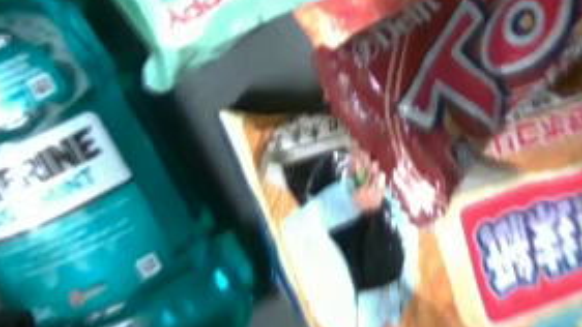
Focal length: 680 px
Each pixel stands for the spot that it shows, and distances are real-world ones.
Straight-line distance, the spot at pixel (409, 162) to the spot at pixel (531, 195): 2.0 inches.
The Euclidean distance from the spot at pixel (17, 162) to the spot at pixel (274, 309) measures 4.1 inches.
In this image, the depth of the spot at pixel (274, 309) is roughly 10.1 inches.
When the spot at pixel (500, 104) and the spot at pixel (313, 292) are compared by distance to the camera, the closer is the spot at pixel (500, 104).
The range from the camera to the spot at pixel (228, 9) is 7.4 inches.
